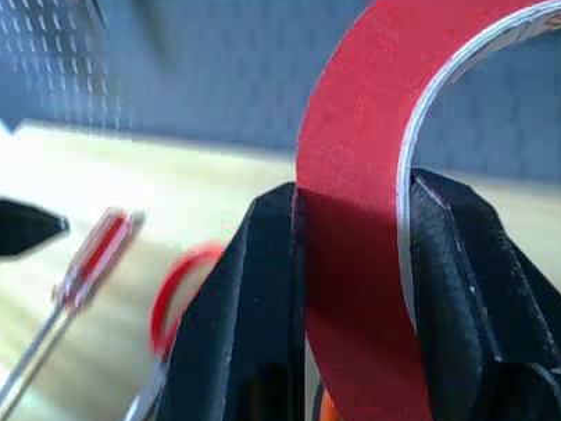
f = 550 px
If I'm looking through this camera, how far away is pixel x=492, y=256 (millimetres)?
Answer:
69 mm
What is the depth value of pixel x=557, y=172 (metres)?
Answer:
0.341 m
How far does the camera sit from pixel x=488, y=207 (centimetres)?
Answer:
8.0 cm
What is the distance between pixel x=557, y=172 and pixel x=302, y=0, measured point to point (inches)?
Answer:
7.7 in
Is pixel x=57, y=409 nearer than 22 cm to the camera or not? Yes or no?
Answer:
no
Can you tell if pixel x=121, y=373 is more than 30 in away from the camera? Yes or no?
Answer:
no
